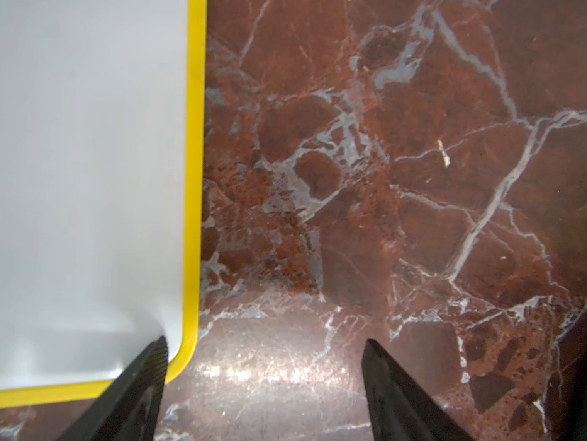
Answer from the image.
fingertip distance (the whiteboard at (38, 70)): 11.2 cm
